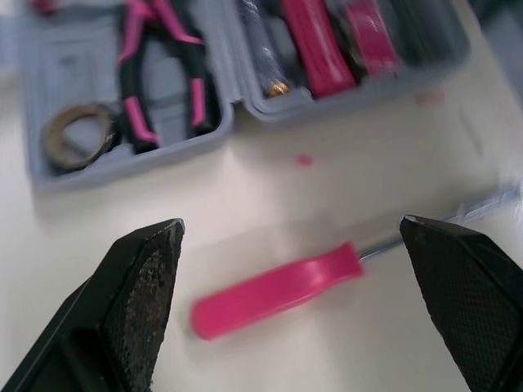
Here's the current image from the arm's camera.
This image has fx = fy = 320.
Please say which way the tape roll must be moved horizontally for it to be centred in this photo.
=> right
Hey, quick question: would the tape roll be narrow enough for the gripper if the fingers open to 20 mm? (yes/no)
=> no
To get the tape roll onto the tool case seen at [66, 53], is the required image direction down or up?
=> up
